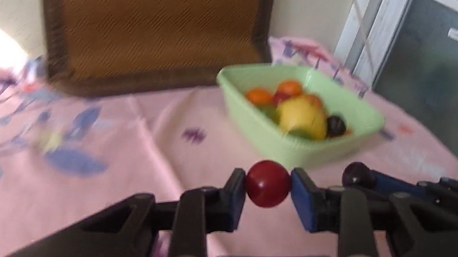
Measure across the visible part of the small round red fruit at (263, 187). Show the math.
Real size ≈ 2.4 cm
Opposite edges: (251, 200), (284, 167)
Size in pixels = √((284 - 251)² + (200 - 167)²) = 47 px
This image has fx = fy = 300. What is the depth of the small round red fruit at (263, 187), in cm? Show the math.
Depth = focal length × real size / size in pixels = 300 × 2.4 / 47 = 15.3 cm
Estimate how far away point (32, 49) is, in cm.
32.6
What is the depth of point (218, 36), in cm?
49.4
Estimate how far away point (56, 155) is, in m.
0.227
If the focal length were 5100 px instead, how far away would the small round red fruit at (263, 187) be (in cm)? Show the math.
Depth = focal length × real size / size in pixels = 5100 × 2.4 / 47 = 260.4 cm
